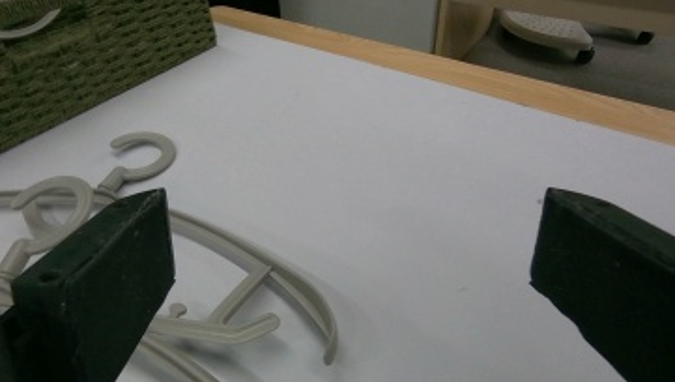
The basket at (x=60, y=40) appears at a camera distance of 377 mm.
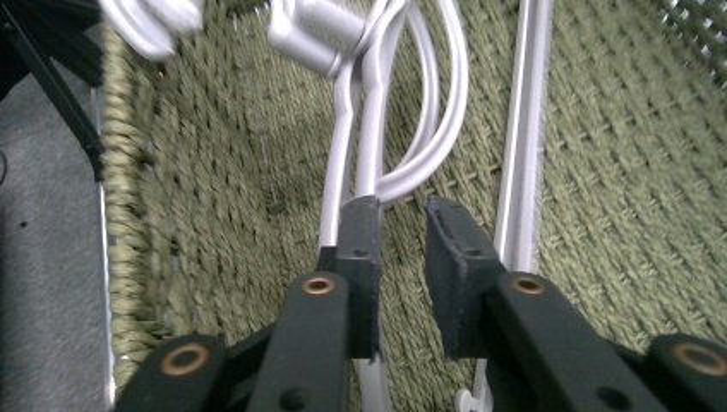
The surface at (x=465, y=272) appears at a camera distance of 76 mm.
